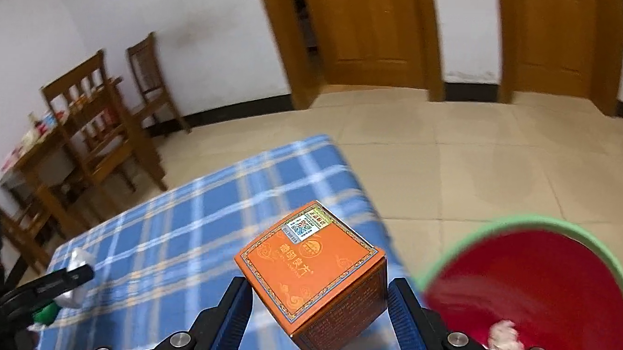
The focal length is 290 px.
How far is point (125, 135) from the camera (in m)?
1.292
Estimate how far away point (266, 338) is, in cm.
19.7
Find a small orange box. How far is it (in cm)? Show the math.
Position in the image: (317, 275)
Edge pixels: (272, 314), (364, 240)
Span in pixels = sqrt((364 - 272)^2 + (314 - 240)^2) = 118 px
Actual span ≈ 4.2 cm
Depth = focal length * actual span / span in pixels = 290 * 4.2 / 118 = 10.3 cm
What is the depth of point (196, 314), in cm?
22.5
